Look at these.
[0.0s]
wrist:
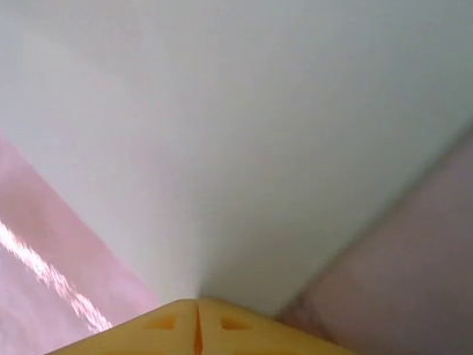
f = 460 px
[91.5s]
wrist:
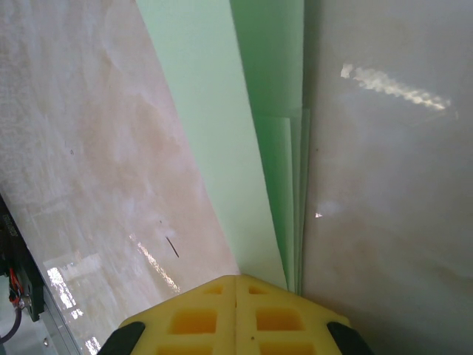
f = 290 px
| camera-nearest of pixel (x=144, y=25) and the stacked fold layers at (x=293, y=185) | the stacked fold layers at (x=293, y=185) |
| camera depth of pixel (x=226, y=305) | 3in |
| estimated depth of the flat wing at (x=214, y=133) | 3in |
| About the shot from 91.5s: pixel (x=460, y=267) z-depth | 2in |
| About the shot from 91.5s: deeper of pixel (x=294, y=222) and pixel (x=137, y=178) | pixel (x=137, y=178) |
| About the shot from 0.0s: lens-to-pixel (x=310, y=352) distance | 3in |
